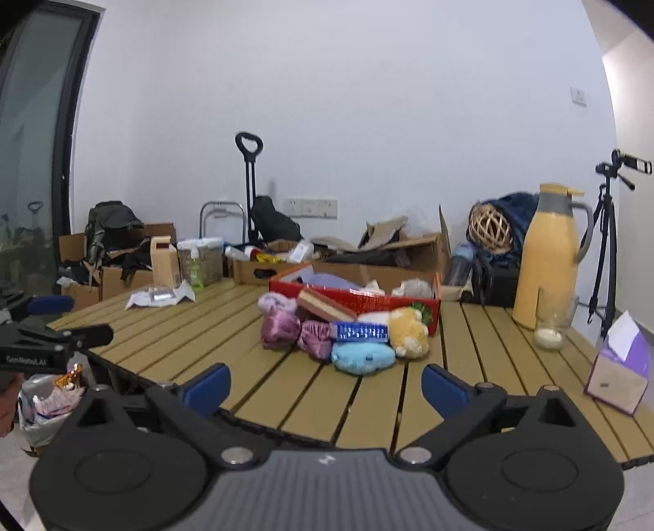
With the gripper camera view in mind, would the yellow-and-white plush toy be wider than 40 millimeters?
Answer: yep
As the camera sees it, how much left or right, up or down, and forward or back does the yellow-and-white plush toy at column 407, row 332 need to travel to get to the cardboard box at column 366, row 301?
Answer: left by 47 millimeters, up by 43 millimeters and forward by 105 millimeters
